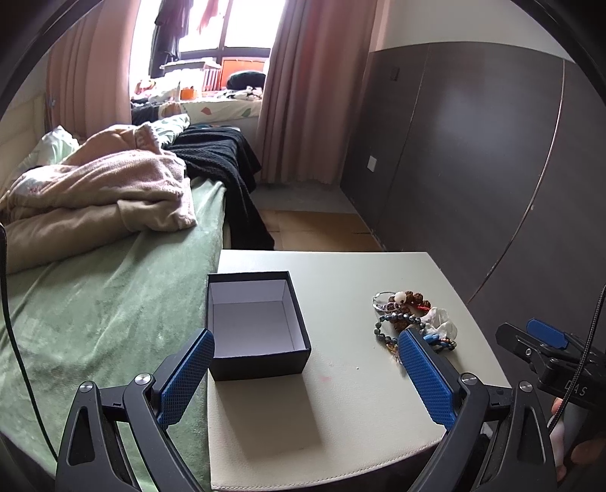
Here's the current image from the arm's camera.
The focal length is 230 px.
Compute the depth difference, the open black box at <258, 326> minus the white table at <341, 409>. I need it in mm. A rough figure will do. 66 mm.
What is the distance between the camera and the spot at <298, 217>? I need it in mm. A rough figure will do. 1387 mm.
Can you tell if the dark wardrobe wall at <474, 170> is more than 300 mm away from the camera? Yep.
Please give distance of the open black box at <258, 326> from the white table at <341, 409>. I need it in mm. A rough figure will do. 146 mm.
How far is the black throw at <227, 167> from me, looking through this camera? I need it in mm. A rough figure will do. 678 mm.
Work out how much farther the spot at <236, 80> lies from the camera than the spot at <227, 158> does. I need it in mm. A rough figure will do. 548 mm.
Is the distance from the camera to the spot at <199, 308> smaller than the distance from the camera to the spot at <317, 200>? Yep.
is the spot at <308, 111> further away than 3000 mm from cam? Nope.
